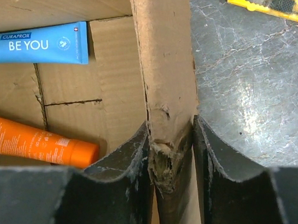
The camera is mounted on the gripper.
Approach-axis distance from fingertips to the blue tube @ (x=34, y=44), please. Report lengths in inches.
Approximately 4.9 inches.

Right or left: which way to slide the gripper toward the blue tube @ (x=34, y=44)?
Left, judging by the image.

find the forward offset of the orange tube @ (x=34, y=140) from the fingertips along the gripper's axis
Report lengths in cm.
The orange tube @ (x=34, y=140): 5.3 centimetres.

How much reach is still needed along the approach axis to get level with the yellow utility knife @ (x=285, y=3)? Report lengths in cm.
Roughly 14.5 centimetres ahead of the tips.

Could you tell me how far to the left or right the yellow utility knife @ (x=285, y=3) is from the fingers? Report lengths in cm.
About 11.1 centimetres to the right, I think.

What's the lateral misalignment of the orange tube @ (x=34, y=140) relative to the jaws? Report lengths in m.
0.156 metres to the left, more or less.

